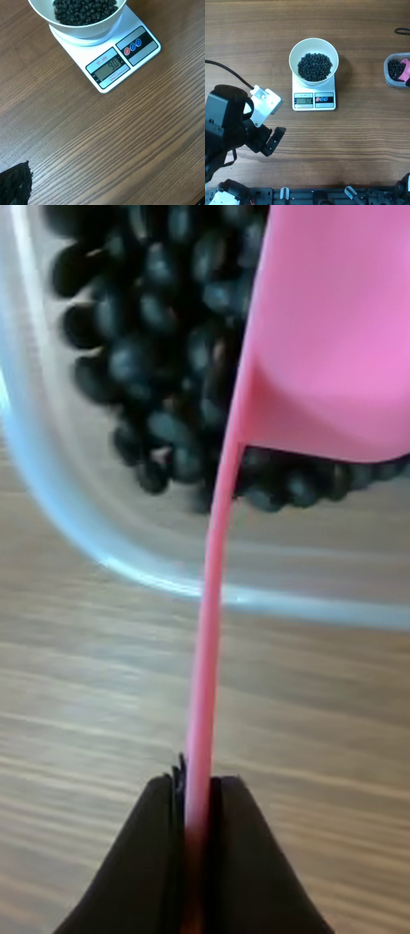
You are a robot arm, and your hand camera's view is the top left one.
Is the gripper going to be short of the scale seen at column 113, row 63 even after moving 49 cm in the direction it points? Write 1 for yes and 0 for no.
0
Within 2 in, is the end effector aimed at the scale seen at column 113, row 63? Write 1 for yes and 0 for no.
1
